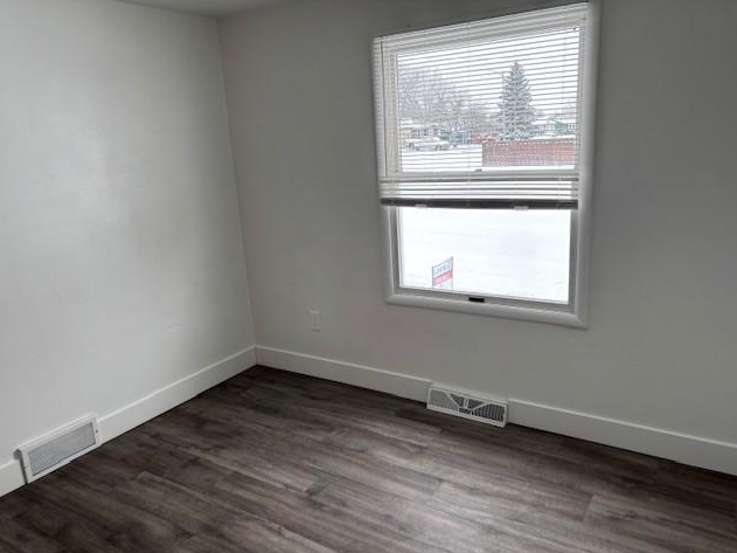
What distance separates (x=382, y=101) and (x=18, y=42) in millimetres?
1789

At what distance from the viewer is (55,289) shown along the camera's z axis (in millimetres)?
2860

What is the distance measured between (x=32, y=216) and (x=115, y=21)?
115 centimetres

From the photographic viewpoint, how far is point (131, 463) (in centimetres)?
295

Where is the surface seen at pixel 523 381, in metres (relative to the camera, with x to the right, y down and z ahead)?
(0.85, 0.58, 3.08)

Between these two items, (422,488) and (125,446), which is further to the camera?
(125,446)

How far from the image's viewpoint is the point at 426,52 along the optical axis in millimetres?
2927

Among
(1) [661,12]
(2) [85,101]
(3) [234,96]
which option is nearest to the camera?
(1) [661,12]

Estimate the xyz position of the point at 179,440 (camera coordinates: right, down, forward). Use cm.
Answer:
(-107, 92, 317)

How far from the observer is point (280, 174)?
3641mm

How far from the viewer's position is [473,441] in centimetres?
299

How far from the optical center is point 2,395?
2.69 meters

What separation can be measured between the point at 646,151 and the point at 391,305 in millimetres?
1621

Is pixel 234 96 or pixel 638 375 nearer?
pixel 638 375

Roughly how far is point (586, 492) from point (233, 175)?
9.35 feet

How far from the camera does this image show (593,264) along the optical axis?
107 inches

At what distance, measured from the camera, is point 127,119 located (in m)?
3.13

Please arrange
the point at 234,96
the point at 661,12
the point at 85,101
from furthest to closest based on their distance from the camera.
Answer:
the point at 234,96, the point at 85,101, the point at 661,12

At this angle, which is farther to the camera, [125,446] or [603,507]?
[125,446]

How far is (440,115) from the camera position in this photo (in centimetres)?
295

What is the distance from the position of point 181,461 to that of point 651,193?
8.73ft

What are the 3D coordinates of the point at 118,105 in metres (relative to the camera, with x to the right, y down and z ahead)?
(-1.37, -0.94, 3.08)

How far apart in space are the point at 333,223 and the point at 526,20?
62.1 inches
